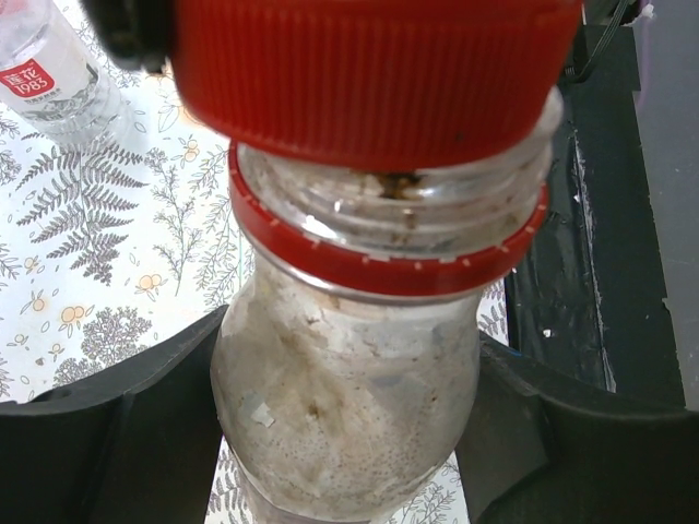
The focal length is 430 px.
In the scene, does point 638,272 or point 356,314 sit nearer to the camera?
point 356,314

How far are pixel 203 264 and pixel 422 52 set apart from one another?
299 millimetres

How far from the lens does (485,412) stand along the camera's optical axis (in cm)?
10.0

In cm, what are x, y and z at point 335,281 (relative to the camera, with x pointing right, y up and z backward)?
(-0.1, -0.2, -6.8)

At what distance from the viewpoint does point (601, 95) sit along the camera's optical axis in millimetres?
361

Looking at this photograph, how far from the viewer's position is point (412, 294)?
0.068m

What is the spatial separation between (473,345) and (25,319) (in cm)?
33.9

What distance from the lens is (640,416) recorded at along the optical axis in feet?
0.197

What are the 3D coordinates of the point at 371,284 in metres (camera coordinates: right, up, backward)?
(0.005, -0.003, -0.068)

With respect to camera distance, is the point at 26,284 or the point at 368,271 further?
the point at 26,284

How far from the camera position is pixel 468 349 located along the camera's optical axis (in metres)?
0.090

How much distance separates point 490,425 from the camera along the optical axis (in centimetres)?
9.7

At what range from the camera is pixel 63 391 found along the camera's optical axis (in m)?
0.077

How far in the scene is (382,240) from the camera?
2.52 inches

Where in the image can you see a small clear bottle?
(346,403)

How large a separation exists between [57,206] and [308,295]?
33.8 cm

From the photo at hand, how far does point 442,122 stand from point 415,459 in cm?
6.9

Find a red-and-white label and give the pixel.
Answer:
[55, 82]

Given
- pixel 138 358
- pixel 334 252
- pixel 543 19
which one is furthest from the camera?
pixel 138 358
